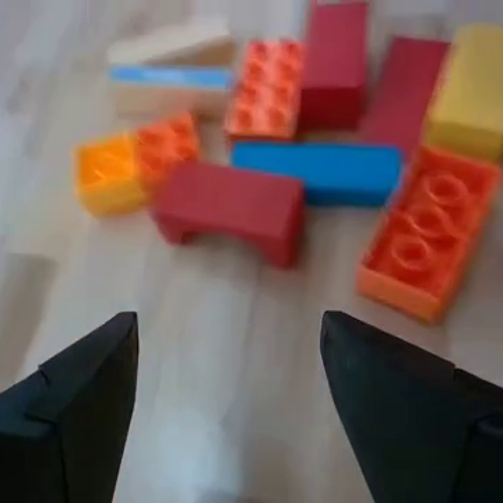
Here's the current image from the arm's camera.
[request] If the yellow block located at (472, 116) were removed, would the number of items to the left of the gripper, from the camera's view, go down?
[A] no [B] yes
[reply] [A]
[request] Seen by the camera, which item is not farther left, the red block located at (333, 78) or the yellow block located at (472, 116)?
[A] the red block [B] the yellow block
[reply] [B]
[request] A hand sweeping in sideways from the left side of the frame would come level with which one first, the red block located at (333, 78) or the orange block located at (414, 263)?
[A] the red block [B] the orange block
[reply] [A]
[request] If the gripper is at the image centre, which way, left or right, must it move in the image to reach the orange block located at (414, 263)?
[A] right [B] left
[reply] [A]
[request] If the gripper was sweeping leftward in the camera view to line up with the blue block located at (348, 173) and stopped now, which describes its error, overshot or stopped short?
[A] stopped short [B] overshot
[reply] [B]
